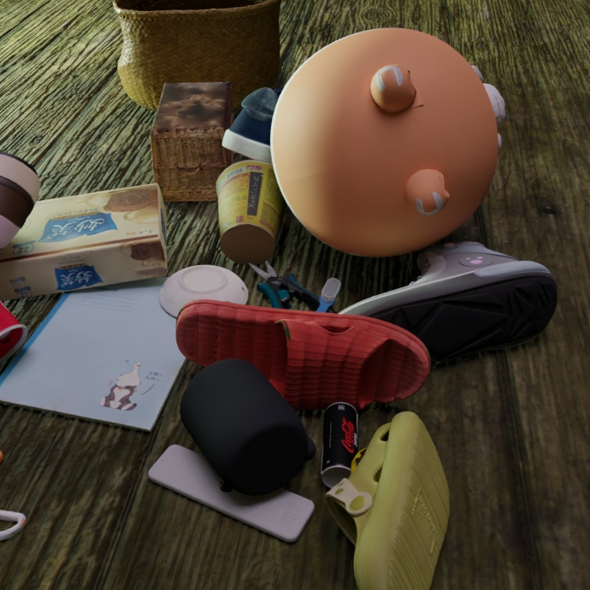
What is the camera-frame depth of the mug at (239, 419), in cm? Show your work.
Opposite edges: (207, 365), (282, 487)
True size across the view ≈ 12.6 cm
Size in pixels = √((282 − 207)² + (487 − 365)²) = 143 px
Focal length ≈ 780 px
Distance = focal length × true size / size in pixels = 780 × 12.6 / 143 = 68.7 cm
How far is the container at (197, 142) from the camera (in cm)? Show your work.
Opposite edges: (191, 82), (191, 202)
True size across the view ≈ 17.8 cm
Size in pixels = 202 − 82 = 120 px
Distance = focal length × true size / size in pixels = 780 × 17.8 / 120 = 115.7 cm
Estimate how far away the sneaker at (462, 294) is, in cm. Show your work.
Opposite edges: (341, 314), (544, 266)
True size across the view ≈ 22.5 cm
Size in pixels = √((544 − 341)² + (314 − 266)²) = 209 px
Distance = focal length × true size / size in pixels = 780 × 22.5 / 209 = 84.0 cm
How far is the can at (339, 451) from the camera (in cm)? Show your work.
Opposite edges: (338, 402), (334, 486)
True size across the view ≈ 7.6 cm
Size in pixels = √((338 − 334)² + (486 − 402)²) = 84 px
Distance = focal length × true size / size in pixels = 780 × 7.6 / 84 = 70.6 cm
